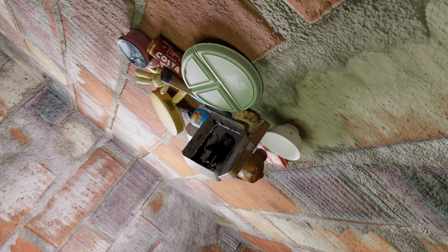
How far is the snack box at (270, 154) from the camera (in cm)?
104.6
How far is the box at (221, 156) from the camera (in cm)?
120.3
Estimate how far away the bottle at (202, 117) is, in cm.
108.5
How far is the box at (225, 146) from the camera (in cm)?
92.1
